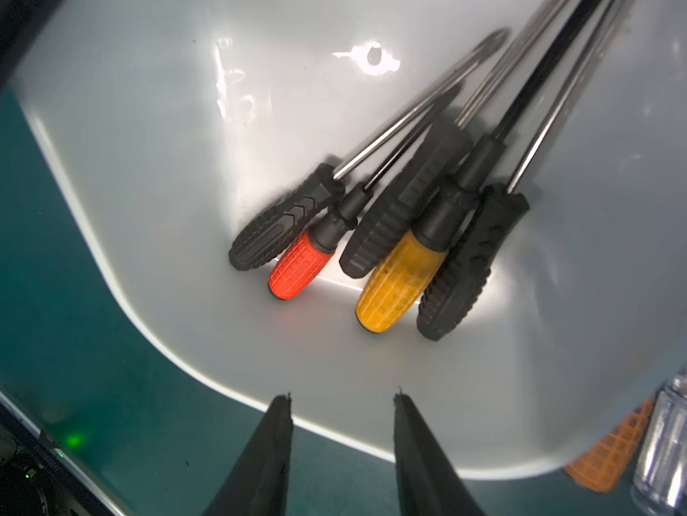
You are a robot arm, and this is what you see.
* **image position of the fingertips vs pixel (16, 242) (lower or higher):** lower
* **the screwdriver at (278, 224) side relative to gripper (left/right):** left
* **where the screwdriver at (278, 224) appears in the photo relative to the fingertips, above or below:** above
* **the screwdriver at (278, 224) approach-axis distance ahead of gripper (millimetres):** 74
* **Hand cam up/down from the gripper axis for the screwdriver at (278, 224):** up
